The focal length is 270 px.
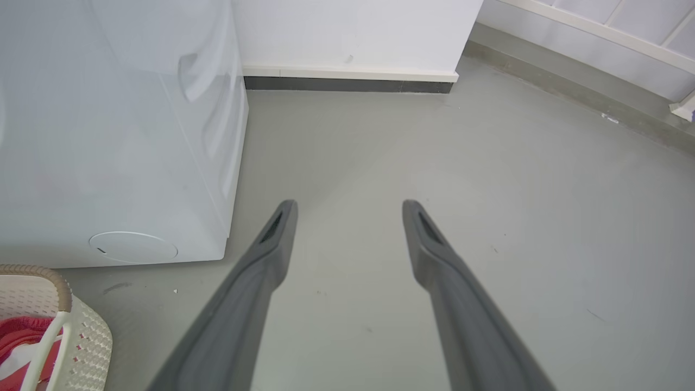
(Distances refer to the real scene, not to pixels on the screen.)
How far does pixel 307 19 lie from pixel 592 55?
130.9 centimetres

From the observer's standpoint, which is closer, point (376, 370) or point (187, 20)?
point (187, 20)

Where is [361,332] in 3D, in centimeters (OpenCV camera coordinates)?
(2.5, 23.2, 43.9)

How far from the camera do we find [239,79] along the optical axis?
0.69 metres

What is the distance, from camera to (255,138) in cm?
72.8

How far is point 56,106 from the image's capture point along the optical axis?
0.21 metres

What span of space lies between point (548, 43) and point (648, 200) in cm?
90.1

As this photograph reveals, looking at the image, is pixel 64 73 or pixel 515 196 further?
pixel 515 196

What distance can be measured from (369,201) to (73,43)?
52.4 cm

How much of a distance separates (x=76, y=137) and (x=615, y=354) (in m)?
0.83

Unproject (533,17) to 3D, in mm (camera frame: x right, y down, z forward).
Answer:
(866, -809, 1204)

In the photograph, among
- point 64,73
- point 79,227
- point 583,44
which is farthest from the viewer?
point 583,44

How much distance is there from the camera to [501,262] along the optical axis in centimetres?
54.9

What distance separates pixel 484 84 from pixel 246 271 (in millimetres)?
1218

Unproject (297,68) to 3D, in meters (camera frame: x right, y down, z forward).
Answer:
(-0.154, -0.386, 0.835)

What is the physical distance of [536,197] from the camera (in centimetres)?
68.1

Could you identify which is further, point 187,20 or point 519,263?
point 519,263

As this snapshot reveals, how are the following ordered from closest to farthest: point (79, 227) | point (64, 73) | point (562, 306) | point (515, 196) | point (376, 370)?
point (64, 73)
point (79, 227)
point (376, 370)
point (562, 306)
point (515, 196)

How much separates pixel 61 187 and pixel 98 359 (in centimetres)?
23.3

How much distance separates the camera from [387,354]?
0.42m

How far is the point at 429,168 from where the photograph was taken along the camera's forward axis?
2.342 feet

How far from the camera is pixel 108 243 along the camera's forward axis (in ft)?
1.24

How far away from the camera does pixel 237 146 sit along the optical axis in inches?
24.31
